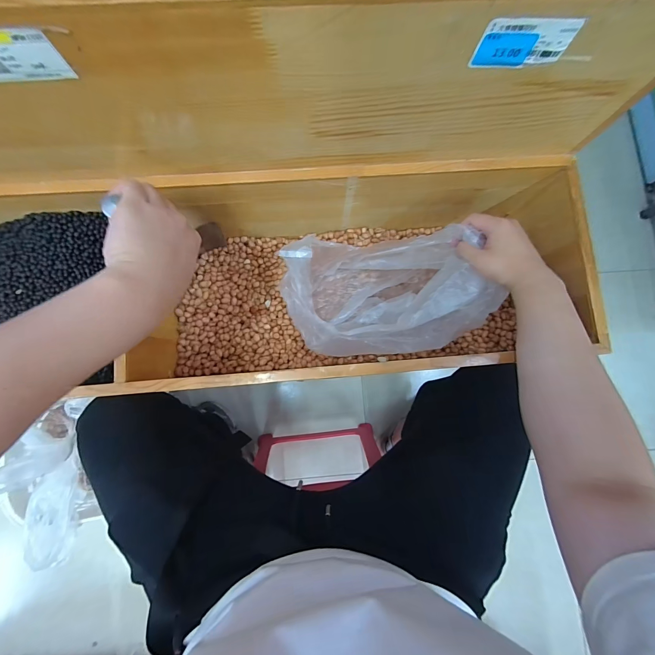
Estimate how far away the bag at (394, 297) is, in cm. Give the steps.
Edges: (287, 310), (508, 293)
True size ≈ 34.4 cm
Apparent size = √((508 − 287)² + (310 − 293)²) = 222 px
Focal length ≈ 320 px
Depth = focal length × true size / apparent size = 320 × 34.4 / 222 = 49.6 cm
